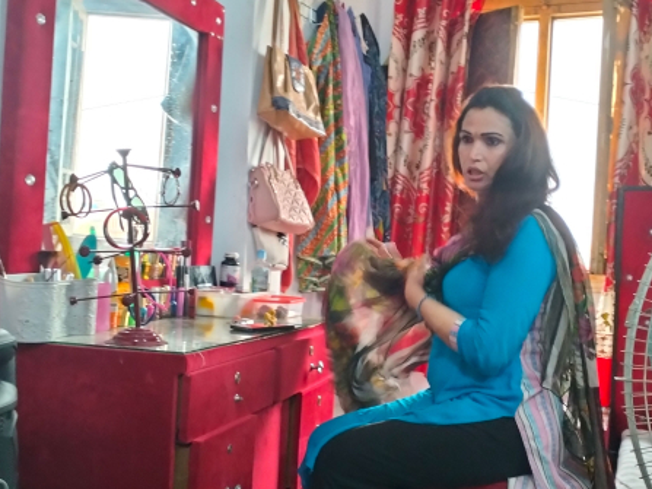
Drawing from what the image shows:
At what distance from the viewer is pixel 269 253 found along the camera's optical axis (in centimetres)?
234

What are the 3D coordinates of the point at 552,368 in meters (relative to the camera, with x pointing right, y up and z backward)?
(0.39, -0.21, -1.30)

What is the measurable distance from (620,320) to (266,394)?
2.59ft

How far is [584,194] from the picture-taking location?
278 cm

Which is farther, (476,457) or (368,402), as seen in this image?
(368,402)

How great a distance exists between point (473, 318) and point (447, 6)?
6.16 ft

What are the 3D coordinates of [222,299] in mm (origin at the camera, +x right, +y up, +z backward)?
(-265, -143, -2001)

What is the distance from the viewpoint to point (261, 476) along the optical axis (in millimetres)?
1787

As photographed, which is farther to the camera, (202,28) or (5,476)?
(202,28)

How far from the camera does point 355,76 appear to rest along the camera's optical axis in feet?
9.03

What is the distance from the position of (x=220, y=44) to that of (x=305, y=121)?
1.06 ft

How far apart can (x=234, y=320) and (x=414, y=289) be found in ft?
2.10

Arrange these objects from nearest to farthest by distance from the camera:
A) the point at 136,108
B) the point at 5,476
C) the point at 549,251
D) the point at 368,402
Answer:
the point at 5,476 → the point at 549,251 → the point at 368,402 → the point at 136,108

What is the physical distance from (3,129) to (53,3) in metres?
0.28

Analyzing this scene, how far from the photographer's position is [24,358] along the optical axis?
145 cm

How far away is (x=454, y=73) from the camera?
2.87 m

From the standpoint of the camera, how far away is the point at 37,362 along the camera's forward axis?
57.0 inches

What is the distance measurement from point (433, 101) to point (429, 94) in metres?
0.04

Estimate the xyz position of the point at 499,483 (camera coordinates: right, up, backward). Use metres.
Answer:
(0.28, -0.38, -1.20)

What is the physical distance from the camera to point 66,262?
161cm

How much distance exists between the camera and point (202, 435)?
1.46m

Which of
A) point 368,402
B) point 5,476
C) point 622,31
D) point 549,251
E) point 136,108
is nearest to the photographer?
point 5,476

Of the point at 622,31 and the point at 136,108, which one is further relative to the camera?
the point at 622,31
